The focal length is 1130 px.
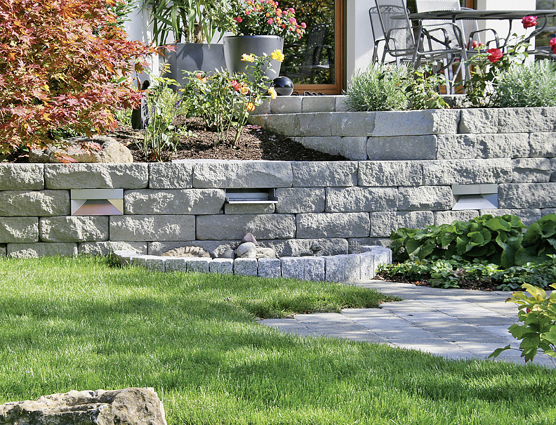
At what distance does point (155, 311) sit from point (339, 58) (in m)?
12.0

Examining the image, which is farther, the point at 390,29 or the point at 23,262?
the point at 390,29

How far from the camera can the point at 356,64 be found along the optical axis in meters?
17.5

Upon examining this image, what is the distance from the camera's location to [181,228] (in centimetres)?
973

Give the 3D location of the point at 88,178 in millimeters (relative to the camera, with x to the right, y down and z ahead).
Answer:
(-1585, -286, 9445)

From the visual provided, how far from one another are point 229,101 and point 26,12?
13.5 ft

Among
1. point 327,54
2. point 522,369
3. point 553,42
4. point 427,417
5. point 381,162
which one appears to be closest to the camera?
point 427,417

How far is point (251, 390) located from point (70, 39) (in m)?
4.07

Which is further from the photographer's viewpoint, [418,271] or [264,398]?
[418,271]

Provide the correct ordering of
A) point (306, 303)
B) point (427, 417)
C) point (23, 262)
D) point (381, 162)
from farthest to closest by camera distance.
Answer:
1. point (381, 162)
2. point (23, 262)
3. point (306, 303)
4. point (427, 417)

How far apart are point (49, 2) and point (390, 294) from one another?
10.2 ft

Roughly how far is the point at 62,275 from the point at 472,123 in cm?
455

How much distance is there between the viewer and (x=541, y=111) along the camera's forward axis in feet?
36.7

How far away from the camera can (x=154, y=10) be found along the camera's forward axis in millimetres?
15461

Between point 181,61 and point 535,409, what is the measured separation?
1116 centimetres

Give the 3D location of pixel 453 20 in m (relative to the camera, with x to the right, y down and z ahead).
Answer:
(1.97, -2.15, 12.70)

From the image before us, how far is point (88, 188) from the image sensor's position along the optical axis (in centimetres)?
947

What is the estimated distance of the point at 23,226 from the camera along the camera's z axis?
938 cm

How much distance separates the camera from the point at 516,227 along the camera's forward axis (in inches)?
379

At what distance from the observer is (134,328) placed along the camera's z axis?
5852 millimetres

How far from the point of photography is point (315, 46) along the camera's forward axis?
18.1 meters

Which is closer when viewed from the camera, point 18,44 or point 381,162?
point 18,44

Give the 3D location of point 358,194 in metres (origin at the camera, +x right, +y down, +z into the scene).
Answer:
(0.73, -0.17, 10.31)
